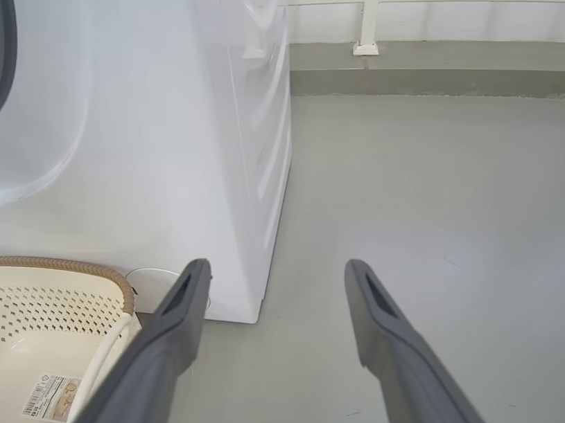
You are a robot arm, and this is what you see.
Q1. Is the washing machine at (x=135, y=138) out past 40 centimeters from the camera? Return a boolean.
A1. false

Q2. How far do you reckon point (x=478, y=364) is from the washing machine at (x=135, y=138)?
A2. 47.8 centimeters

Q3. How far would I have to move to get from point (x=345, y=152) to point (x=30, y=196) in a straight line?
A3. 63.9 centimeters

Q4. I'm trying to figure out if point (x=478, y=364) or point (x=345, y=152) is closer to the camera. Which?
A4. point (x=478, y=364)

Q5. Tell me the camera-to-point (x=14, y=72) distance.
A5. 26.7 centimeters

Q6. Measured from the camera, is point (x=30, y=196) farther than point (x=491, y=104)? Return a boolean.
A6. false

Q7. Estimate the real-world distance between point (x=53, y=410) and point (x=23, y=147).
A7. 32.8 centimeters

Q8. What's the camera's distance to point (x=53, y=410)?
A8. 39.1 centimeters

